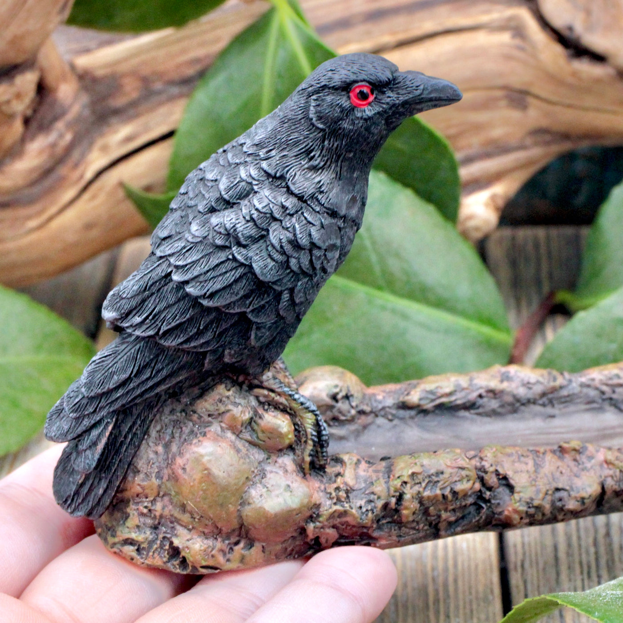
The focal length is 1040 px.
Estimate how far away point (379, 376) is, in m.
0.246
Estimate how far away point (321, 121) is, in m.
0.185
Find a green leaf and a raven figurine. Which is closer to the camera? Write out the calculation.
Green leaf: pixel (405, 298), depth ≈ 25.1 cm
Raven figurine: pixel (235, 269), depth ≈ 18.3 cm
Compare the depths: 18.3 < 25.1
Closer: raven figurine
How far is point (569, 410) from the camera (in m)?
0.222
